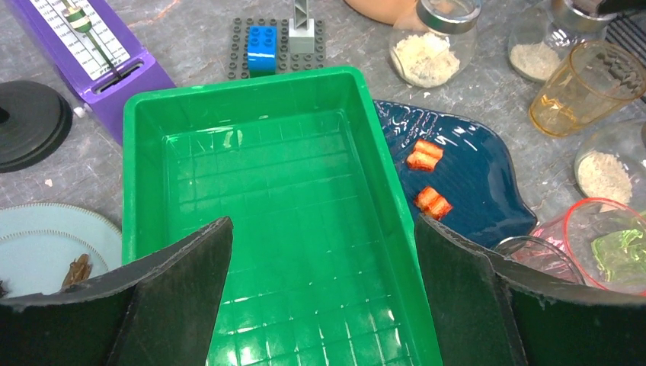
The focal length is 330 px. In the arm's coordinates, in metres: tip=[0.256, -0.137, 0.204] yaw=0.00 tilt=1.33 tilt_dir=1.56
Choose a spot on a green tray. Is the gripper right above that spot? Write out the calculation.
Green tray: at (259, 150)
Where the gripper would land: (314, 289)
Error right in the picture: about -0.066 m
Error up in the picture: about 0.153 m
Picture right, in the arm's axes = (cos(yaw), sin(yaw)) = (cos(0.00), sin(0.00)) = (1.000, 0.000)
Picture up, in the arm's axes = (-sin(yaw), cos(yaw)) = (0.000, 1.000)
Move = error right * picture right + error up * picture up = -0.066 * (1.000, 0.000) + 0.153 * (0.000, 1.000) = (-0.066, 0.153) m
Goal = tip + move = (0.256, -0.137) + (-0.066, 0.153) = (0.190, 0.016) m
Distance to move = sqrt((-0.066)^2 + 0.153^2) = 0.167 m
Lined up (within 0.02 m)? 0.167 >= 0.02, so no
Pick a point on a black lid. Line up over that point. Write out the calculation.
Black lid: at (34, 108)
Where the gripper would land: (314, 289)
Error right in the picture: about -0.317 m
Error up in the picture: about 0.187 m
Picture right, in the arm's axes = (cos(yaw), sin(yaw)) = (cos(0.00), sin(0.00)) = (1.000, 0.000)
Picture up, in the arm's axes = (-sin(yaw), cos(yaw)) = (0.000, 1.000)
Move = error right * picture right + error up * picture up = -0.317 * (1.000, 0.000) + 0.187 * (0.000, 1.000) = (-0.317, 0.187) m
Goal = tip + move = (0.256, -0.137) + (-0.317, 0.187) = (-0.061, 0.050) m
Distance to move = sqrt((-0.317)^2 + 0.187^2) = 0.368 m
Already lined up (within 0.02 m)? 0.368 >= 0.02, so no
